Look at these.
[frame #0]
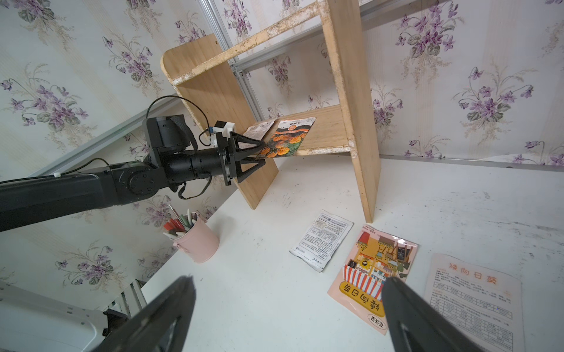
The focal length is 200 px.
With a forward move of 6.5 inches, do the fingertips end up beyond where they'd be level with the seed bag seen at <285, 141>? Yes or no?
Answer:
no
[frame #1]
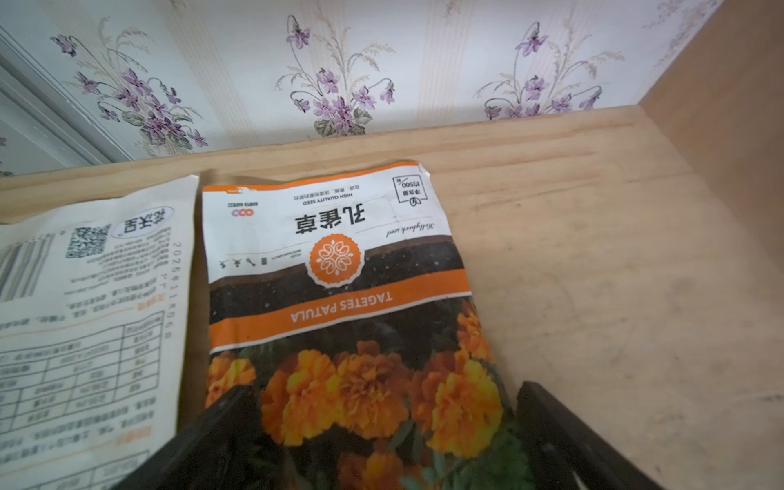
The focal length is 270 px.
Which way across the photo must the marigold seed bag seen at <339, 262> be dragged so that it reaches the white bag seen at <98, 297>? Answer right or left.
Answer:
left
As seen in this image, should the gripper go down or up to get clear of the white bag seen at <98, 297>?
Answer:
down
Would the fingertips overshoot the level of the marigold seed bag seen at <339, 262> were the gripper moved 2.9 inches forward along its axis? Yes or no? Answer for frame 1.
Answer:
yes
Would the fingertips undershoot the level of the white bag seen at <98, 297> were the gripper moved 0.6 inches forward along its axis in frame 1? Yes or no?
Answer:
yes
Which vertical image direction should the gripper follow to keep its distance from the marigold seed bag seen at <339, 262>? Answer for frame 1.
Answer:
down
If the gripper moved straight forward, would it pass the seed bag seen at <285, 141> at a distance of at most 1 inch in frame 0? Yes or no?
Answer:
no
